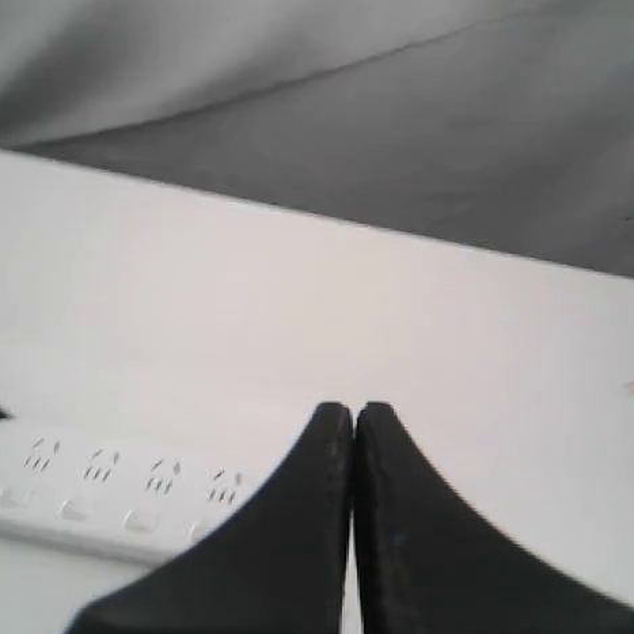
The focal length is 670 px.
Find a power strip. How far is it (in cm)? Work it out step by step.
Pixel: (126, 498)
Edges: (90, 550), (110, 439)
Size in pixels = √((110 - 90)² + (550 - 439)²) = 113 px
Real size ≈ 7.5 cm
Distance = focal length × real size / size in pixels = 670 × 7.5 / 113 = 44.5 cm
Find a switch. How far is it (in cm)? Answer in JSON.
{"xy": [139, 521], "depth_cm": 41.9}
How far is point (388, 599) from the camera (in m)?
0.061
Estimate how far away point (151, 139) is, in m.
0.965
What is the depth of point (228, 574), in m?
0.063
